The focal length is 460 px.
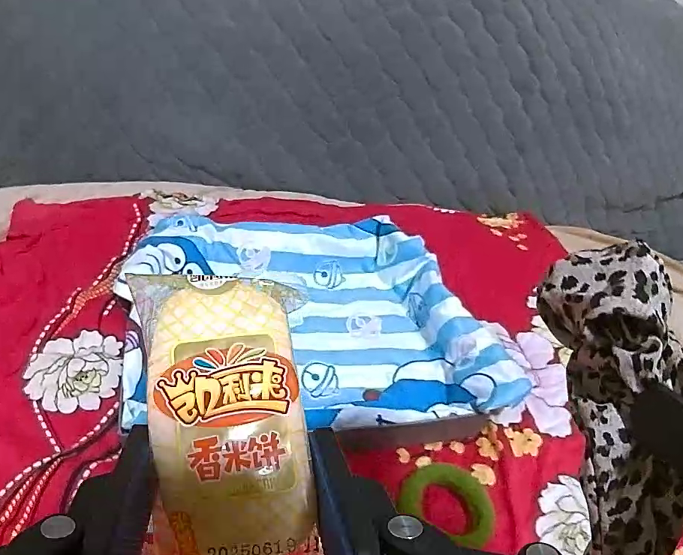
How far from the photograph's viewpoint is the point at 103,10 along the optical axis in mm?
521

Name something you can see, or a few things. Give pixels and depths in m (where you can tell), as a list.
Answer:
- rice cracker packet (226, 406): 0.107 m
- leopard print cloth (613, 376): 0.129 m
- green ring (448, 499)
- striped fabric box (364, 331): 0.469 m

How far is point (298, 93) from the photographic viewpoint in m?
0.66

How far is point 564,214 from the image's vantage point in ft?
2.83

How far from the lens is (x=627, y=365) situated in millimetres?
123

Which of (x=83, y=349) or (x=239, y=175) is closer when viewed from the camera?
(x=83, y=349)

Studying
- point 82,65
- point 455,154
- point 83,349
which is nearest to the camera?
point 83,349

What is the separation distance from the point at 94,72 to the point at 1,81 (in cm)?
15.4

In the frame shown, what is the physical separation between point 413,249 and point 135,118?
0.44 meters

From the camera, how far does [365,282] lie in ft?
1.73

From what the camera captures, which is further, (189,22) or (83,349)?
(189,22)

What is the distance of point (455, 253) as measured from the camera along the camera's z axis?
0.61 m

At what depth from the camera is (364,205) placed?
2.291 ft

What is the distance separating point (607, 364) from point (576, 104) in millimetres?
814

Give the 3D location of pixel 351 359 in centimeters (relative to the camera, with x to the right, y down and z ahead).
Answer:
(1.0, 7.6, 43.2)

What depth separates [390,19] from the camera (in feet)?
2.08

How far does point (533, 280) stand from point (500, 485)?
1.029ft

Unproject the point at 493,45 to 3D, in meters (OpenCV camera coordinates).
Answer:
(0.272, -0.385, 0.681)
